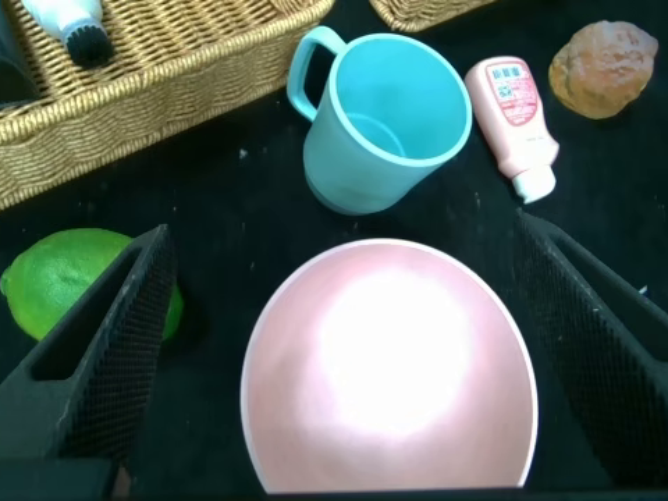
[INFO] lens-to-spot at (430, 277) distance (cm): 25.4
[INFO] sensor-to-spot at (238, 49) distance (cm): 25.1
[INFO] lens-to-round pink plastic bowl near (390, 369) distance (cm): 28.0
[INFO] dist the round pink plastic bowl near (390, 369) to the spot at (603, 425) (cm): 19.7
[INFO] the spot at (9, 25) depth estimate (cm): 24.1
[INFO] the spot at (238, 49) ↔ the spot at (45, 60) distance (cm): 13.1
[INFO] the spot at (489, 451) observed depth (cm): 24.2
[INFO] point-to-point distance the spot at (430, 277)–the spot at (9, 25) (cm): 27.8
